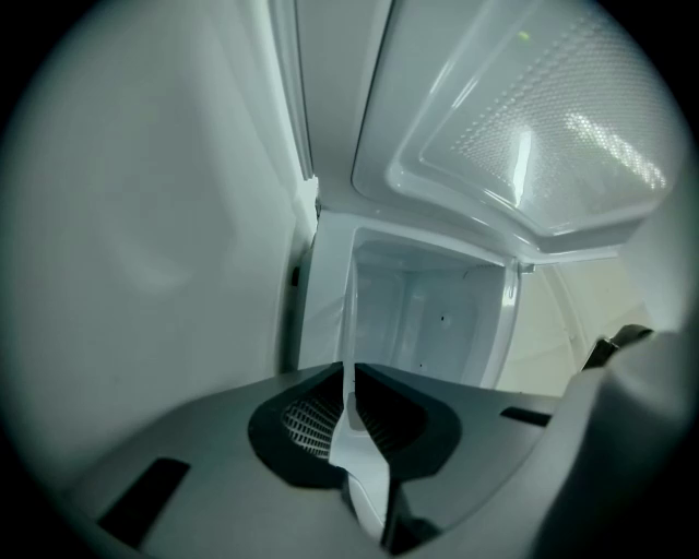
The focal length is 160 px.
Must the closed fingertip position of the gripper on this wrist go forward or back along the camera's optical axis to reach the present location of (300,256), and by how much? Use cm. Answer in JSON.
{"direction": "forward", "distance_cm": 3.9}

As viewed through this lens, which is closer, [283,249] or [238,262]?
[238,262]

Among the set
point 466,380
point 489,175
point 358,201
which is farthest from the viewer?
point 466,380

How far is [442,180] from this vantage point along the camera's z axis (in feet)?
0.24

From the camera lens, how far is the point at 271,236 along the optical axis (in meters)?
0.09

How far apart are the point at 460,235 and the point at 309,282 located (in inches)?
4.87

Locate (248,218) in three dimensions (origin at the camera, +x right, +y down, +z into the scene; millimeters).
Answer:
(-43, -26, 61)

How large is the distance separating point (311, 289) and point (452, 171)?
0.11 metres

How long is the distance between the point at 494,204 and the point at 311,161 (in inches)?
4.27

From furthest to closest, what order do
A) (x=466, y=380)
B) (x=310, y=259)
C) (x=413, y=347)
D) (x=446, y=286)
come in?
(x=413, y=347)
(x=446, y=286)
(x=466, y=380)
(x=310, y=259)

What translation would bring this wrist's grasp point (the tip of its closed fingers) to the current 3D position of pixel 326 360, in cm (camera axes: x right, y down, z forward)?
(-2.6, 0.8, 0.5)

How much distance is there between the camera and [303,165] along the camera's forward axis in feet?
0.21

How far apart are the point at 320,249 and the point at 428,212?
77 mm

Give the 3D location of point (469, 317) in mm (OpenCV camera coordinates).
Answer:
(164, 52, 197)

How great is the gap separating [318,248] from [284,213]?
0.109ft

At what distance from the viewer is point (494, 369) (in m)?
0.14

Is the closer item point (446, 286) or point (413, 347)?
point (446, 286)

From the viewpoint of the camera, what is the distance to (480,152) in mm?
50

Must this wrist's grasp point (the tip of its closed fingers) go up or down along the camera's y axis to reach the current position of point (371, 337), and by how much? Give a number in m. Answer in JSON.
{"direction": "down", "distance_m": 0.093}

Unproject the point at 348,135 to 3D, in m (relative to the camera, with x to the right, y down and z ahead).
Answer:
(-0.001, -0.051, 0.048)

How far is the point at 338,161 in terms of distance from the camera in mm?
62

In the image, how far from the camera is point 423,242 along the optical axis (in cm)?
13.0

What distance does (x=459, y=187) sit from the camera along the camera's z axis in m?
0.07

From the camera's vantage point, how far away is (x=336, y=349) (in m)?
0.12

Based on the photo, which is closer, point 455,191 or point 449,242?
point 455,191

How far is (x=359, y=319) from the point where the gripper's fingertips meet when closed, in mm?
288

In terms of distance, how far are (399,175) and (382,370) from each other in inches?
4.15
